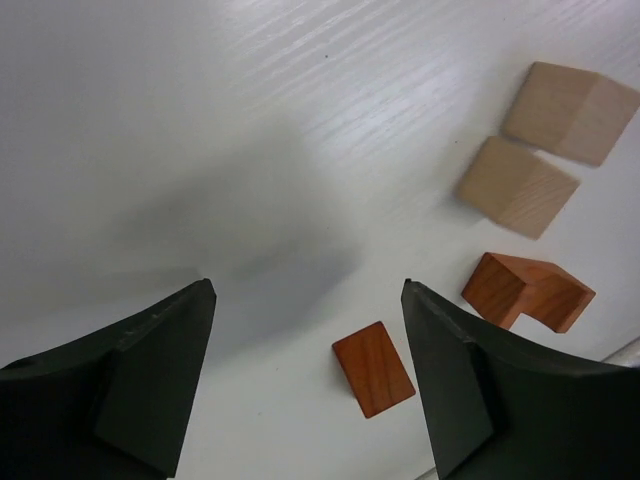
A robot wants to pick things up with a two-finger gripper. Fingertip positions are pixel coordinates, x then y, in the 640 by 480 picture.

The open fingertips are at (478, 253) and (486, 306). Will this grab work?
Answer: Yes

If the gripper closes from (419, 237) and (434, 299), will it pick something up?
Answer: No

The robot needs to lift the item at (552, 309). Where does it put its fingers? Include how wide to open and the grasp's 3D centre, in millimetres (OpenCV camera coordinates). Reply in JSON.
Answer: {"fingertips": [[515, 327], [557, 242]], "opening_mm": 62, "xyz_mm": [123, 28, 227]}

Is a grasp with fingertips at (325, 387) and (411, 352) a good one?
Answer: Yes

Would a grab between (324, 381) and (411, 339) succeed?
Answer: Yes

